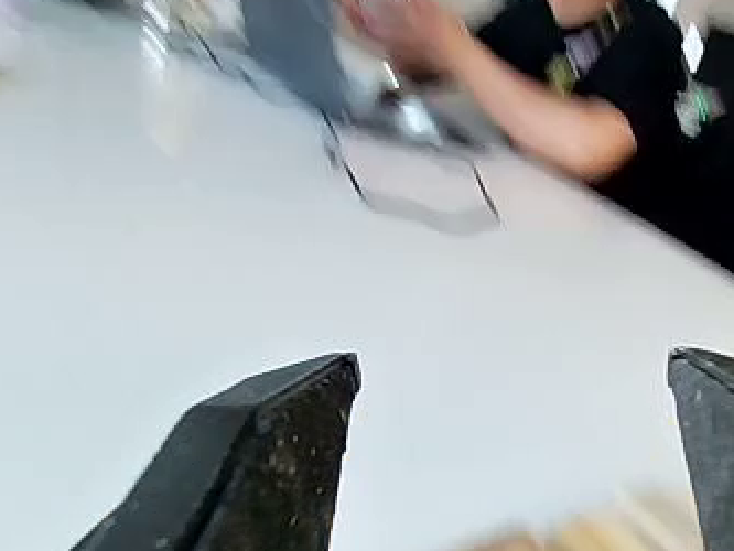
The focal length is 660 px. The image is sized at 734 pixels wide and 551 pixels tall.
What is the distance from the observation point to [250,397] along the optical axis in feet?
0.258

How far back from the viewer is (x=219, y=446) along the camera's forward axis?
7.0 centimetres

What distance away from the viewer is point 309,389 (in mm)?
86

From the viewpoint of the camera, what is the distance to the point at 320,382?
89mm

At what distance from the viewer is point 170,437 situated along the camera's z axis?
73 millimetres
